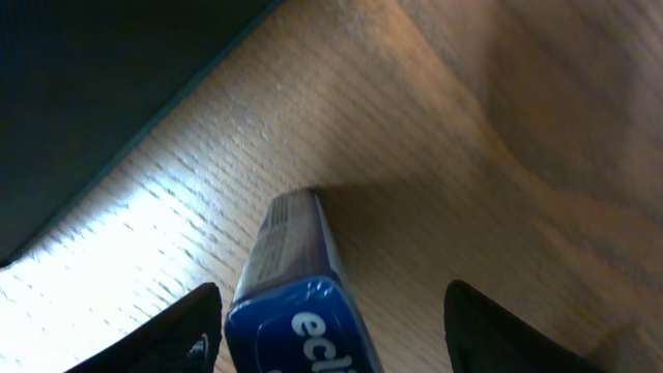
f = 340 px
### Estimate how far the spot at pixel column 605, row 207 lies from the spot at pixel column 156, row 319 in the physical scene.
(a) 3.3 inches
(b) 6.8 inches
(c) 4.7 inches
b

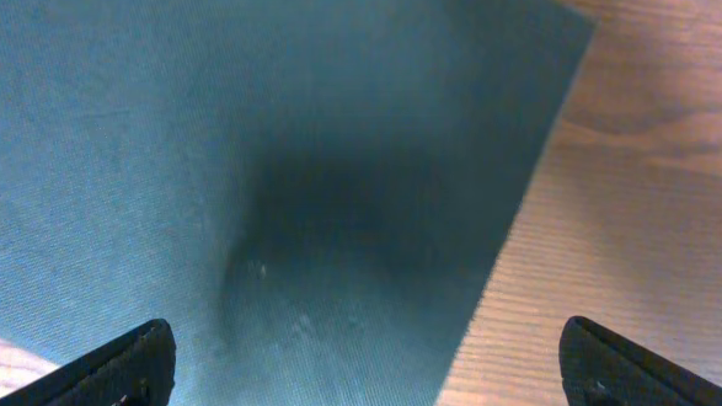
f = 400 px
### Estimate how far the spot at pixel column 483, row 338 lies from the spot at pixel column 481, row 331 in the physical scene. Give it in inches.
0.2 inches

